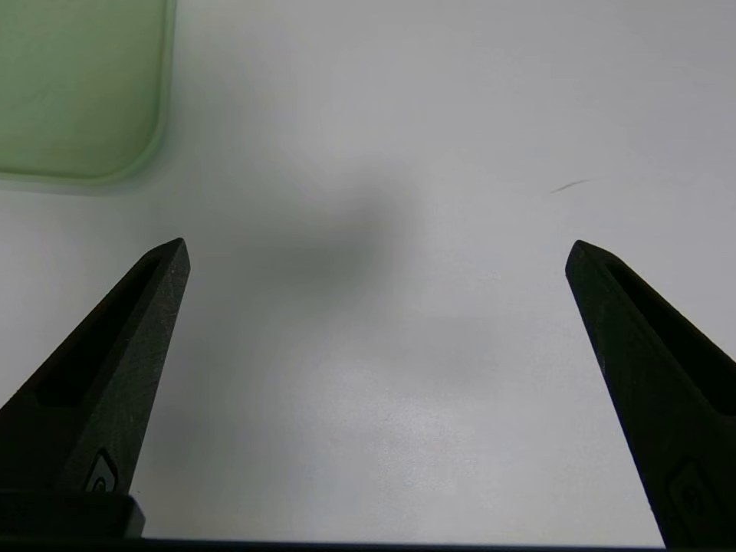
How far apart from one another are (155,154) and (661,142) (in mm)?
253

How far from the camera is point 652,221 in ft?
0.856

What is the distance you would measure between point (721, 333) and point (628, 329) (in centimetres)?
22.0

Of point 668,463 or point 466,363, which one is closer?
point 668,463

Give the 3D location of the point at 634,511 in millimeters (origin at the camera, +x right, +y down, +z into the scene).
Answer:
(134, 119, 259)

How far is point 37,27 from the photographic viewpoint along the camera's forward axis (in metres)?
0.227

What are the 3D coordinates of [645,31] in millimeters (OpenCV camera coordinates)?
(140, -124, 262)

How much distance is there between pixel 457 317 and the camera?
25.0cm

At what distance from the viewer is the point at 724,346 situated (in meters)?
0.265

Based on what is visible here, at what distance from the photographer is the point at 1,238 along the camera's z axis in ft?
0.741

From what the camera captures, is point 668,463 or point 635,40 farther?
point 635,40

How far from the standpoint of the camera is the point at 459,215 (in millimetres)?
250

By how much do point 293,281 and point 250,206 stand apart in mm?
42

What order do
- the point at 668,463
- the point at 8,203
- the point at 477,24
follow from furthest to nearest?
the point at 477,24, the point at 8,203, the point at 668,463

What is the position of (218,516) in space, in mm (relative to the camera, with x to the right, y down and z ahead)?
(-73, 117, 236)

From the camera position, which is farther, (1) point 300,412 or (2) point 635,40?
(2) point 635,40

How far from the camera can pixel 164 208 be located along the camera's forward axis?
0.235 meters

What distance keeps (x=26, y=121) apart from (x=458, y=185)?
0.211m

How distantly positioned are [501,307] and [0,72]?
269mm

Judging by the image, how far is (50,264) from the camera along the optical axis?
0.228 m

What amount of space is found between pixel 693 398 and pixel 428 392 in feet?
0.589

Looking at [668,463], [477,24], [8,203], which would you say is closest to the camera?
[668,463]

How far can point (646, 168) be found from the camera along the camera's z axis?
0.855ft
